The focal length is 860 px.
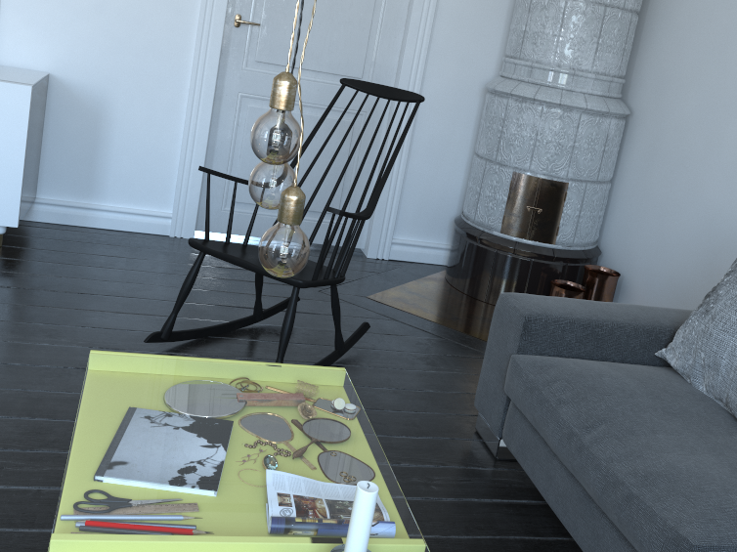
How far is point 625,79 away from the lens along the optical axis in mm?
4286

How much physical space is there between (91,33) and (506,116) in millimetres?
2024

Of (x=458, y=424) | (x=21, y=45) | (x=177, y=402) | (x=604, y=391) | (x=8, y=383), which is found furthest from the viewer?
(x=177, y=402)

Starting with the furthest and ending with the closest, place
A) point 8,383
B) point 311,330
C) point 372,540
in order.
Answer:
point 372,540 > point 311,330 > point 8,383

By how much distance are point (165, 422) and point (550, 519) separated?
8002 millimetres

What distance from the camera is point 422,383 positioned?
10.4ft

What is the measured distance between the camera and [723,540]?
174 cm

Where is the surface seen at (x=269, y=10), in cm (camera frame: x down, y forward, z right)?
(-133, 422, -50)

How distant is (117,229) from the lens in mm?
4331

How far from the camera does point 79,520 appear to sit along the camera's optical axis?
9373 millimetres

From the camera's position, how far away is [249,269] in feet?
9.37

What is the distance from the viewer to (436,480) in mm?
2532

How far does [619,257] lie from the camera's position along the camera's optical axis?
4221mm

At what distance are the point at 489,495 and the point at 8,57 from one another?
118 inches

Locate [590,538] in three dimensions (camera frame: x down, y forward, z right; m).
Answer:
(0.62, 2.12, 0.53)

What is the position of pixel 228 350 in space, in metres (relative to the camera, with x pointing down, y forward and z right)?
(0.26, 3.16, -0.51)

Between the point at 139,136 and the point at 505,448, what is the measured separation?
247 centimetres

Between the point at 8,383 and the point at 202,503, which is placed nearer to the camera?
the point at 8,383

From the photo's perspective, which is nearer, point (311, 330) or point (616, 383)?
point (616, 383)

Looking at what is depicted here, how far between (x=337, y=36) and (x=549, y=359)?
2416 millimetres

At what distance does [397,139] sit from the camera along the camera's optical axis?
14.7 feet

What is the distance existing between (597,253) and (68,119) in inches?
106
